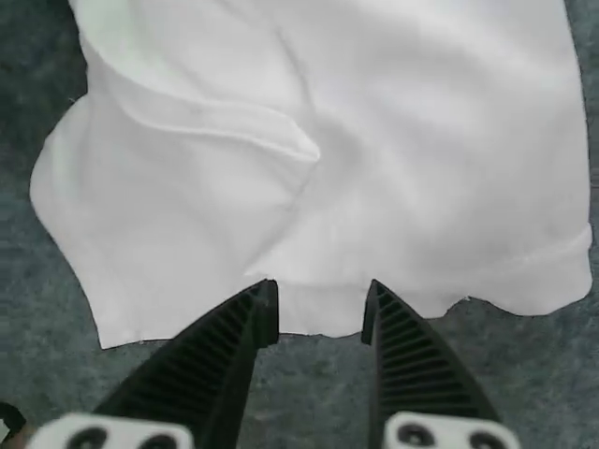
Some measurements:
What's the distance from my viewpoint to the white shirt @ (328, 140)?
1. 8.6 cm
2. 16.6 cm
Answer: 2
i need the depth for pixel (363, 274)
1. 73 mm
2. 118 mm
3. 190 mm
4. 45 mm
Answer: 3
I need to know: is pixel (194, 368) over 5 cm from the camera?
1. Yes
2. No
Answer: 1
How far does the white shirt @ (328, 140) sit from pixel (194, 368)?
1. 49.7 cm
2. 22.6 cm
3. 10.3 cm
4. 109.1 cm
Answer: 3
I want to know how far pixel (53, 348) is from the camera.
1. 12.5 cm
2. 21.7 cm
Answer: 2
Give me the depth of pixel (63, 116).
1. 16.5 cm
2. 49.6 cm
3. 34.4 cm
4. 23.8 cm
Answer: 1
